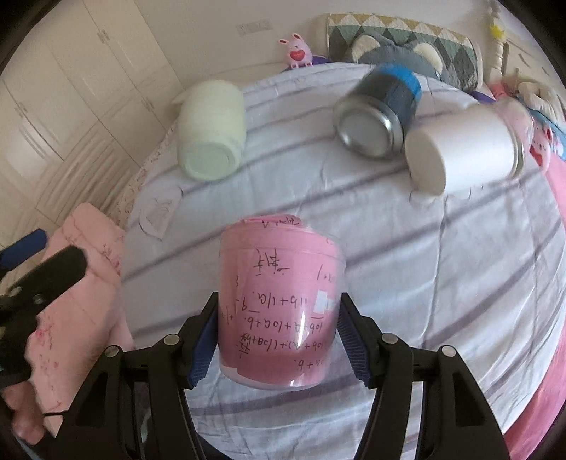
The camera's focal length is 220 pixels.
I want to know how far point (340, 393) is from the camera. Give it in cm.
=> 9.7 cm
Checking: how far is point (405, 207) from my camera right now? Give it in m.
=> 0.140 m
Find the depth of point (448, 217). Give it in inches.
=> 5.0 in
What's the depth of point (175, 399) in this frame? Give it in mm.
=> 46 mm
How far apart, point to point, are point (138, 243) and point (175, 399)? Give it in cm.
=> 19.2 cm
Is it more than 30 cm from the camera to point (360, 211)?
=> No
